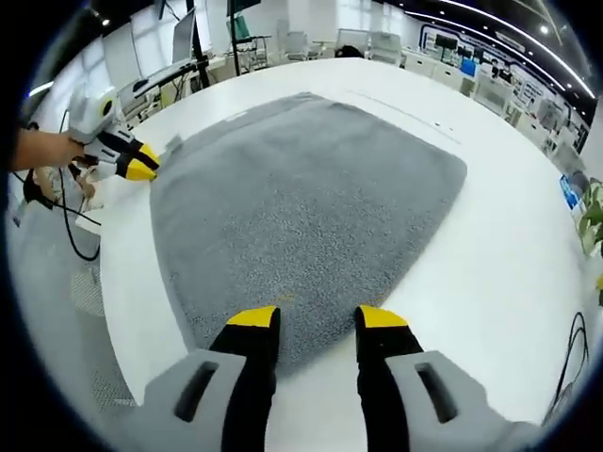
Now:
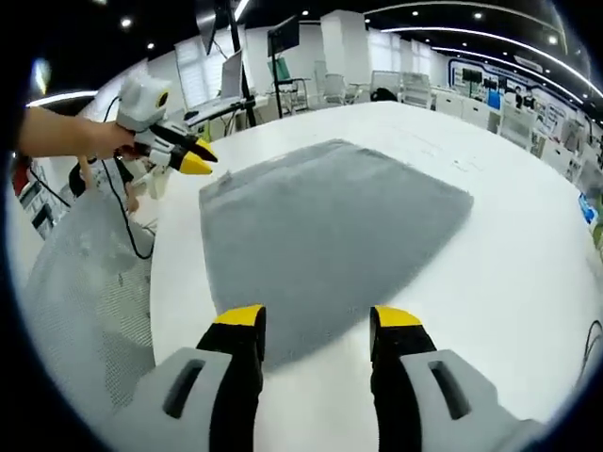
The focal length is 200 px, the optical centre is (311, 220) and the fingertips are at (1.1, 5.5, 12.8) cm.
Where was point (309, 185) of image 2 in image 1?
[276, 145]
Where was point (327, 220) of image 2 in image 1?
[300, 190]
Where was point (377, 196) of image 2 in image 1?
[358, 159]
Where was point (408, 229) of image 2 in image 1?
[398, 203]
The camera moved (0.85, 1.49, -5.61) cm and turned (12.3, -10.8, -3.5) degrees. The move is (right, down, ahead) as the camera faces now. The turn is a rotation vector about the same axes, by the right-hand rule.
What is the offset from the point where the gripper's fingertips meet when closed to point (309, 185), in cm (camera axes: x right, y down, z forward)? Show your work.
Same point in image 1: (276, 145)
Lens distortion: small
Corrected for the turn = (276, 145) rotated by (-12.3, 10.8, 3.5) degrees = (318, 191)
Shift in x = 318 − 309 = 9 px, too small to triangulate
Depth by eye ≈ 33.3 cm
Right of the camera ≈ -0.4 cm
Down from the camera ≈ -6.0 cm
Offset = (right, down, depth) − fingertips = (-0.4, -6.0, 33.3) − (1.1, 5.5, 12.8) = (-1.5, -11.5, 20.5) cm
Between the fingers? no
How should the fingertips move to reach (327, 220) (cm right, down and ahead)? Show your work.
Same point in image 1: (300, 190)
Lens distortion: small
Corrected for the turn = (300, 190) rotated by (-12.3, 10.8, 3.5) degrees = (338, 234)
Shift in y = 234 − 220 = 14 px
Pixels from centre = 234 − 220 = 14 px
Depth = (focal length × move down − pixels from centre × move ahead) ÷ shift = (200 × 1.49 − 14 × (-5.61)) ÷ 14 = (298 − (-78.54)) ÷ 14 = 376.54 ÷ 14 = 26.9 cm
Right of the camera = (x − centre x) × depth ÷ focal length = (327 − 311) × 26.9 ÷ 200 = 2.2 cm
Down from the camera = (y − centre y) × depth ÷ focal length = (220 − 220) × 26.9 ÷ 200 = 0.0 cm
Offset = (right, down, depth) − fingertips = (2.2, 0.0, 26.9) − (1.1, 5.5, 12.8) = (1.1, -5.5, 14.1) cm
Between the fingers? no
